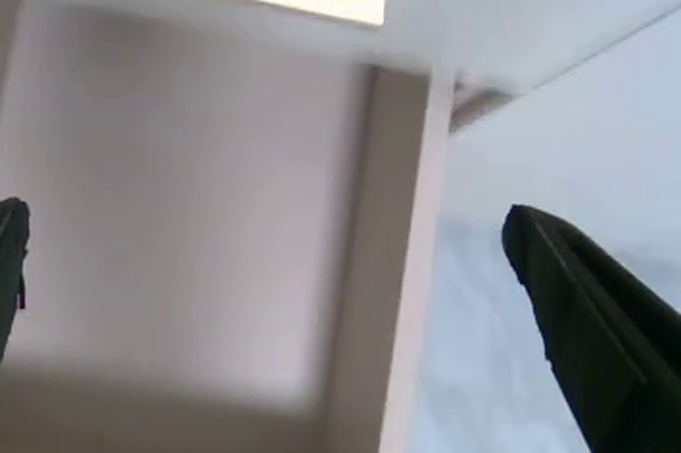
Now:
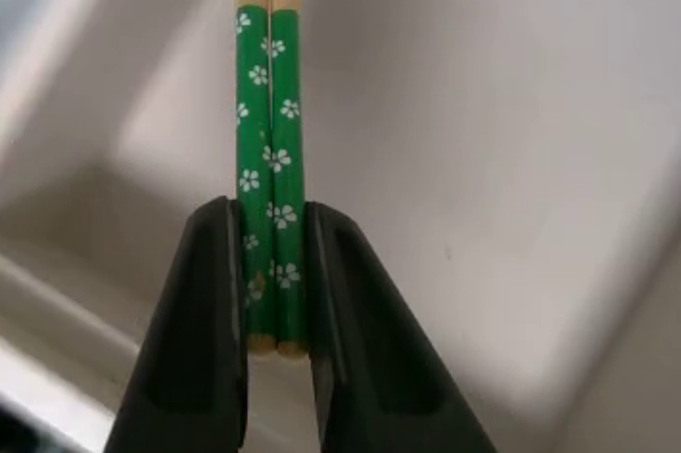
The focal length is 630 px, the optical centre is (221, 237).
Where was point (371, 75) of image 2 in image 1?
[122, 237]
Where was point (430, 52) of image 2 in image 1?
[156, 208]
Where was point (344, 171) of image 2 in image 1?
[131, 307]
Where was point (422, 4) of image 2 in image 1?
[137, 180]
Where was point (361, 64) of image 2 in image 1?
[113, 231]
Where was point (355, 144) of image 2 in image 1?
[131, 286]
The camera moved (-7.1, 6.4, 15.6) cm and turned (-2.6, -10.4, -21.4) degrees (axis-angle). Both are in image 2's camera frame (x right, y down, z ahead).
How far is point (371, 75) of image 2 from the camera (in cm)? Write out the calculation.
Match in image 1: (122, 237)
Lens distortion: small
Corrected for the turn = (122, 237) rotated by (2.6, 10.4, 21.4) degrees = (246, 194)
Disparity in x = 246 - 371 = -125 px
Pixels from centre = 246 - 221 = 25 px
Depth = (focal length * move right - pixels from centre * move ahead) / disparity = (630 * (-7.1) - 25 * 15.6) / (-125) = (-4473 - 390) / (-125) = -4863 / (-125) = 38.9 cm
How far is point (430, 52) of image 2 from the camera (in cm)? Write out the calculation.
Match in image 1: (156, 208)
Lens distortion: small
Corrected for the turn = (156, 208) rotated by (2.6, 10.4, 21.4) degrees = (288, 179)
Disparity in x = 288 - 430 = -142 px
Pixels from centre = 288 - 221 = 67 px
Depth = (focal length * move right - pixels from centre * move ahead) / disparity = (630 * (-7.1) - 67 * 15.6) / (-142) = (-4473 - 1045.2) / (-142) = -5518.2 / (-142) = 38.9 cm
